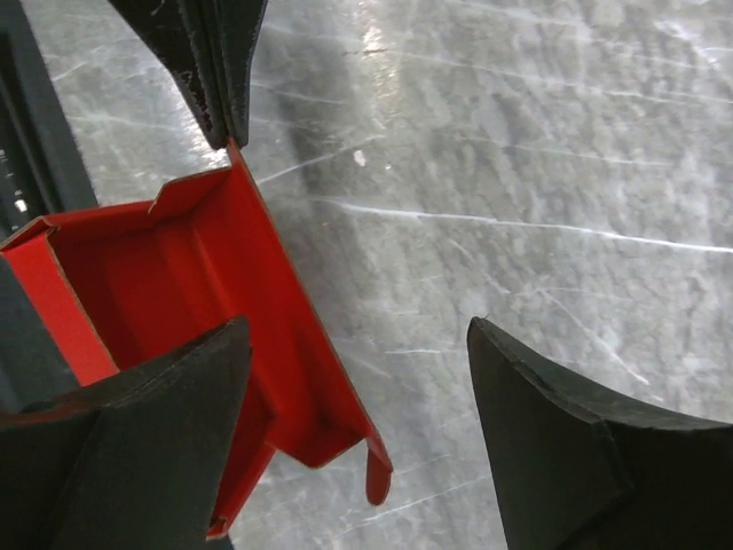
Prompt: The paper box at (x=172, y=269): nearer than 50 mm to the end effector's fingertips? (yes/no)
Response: no

